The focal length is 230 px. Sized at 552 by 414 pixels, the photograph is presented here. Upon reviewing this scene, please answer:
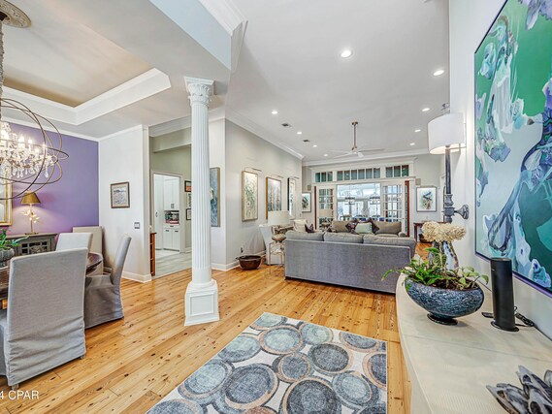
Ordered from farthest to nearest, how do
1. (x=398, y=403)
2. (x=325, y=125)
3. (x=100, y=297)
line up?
(x=325, y=125), (x=100, y=297), (x=398, y=403)

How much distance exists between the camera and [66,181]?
13.7 ft

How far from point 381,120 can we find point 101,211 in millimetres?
6183

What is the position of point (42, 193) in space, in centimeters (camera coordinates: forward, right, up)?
(392, -398, 23)

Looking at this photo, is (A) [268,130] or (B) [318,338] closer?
(B) [318,338]

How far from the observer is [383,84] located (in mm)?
3457

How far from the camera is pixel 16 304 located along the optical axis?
5.49 ft

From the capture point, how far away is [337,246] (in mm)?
3619

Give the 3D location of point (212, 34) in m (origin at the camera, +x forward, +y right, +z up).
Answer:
(2.17, -0.60, 1.65)

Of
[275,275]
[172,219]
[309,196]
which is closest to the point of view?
[275,275]

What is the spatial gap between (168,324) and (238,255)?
2447 mm

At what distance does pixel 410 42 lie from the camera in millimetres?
2535

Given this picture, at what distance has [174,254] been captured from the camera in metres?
6.33

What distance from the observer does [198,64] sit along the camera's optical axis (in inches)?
92.3

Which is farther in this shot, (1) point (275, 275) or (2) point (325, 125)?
(2) point (325, 125)

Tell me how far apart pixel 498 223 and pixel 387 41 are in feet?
8.00

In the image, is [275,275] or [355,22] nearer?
[355,22]

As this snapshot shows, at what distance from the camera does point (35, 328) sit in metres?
1.77

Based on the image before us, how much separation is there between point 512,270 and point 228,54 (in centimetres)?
279

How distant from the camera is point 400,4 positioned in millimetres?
2071

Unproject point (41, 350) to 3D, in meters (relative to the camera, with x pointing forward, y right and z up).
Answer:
(1.81, -1.85, -1.13)

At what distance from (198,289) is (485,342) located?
252 cm

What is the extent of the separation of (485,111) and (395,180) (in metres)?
7.19
